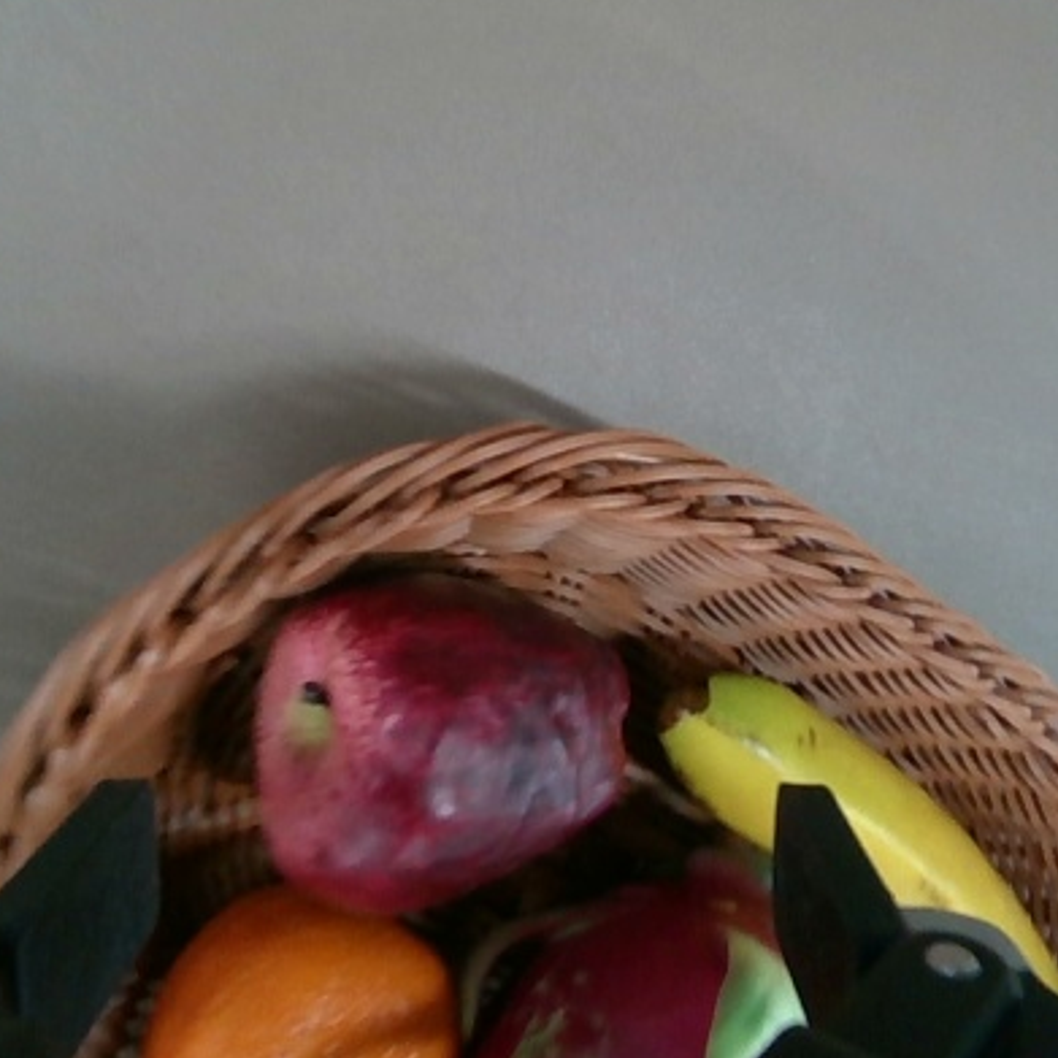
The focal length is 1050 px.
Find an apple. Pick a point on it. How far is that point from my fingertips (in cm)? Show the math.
Where the fingertips would meet: pixel (464, 844), depth ≈ 16.4 cm
Apple: pixel (437, 734), depth ≈ 20.6 cm
Ahead = object depth − fingertip depth = 20.6 − 16.4 = 4.2 cm
Right of the fingertips ≈ -0.8 cm
Down from the fingertips ≈ -0.6 cm
Straight-line distance = √(ahead² + right² + down²) = √(4.2² + (-0.8)² + (-0.6)²) = 4.3 cm
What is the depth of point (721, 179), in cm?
28.3
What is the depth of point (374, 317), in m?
0.263
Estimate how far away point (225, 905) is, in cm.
25.5
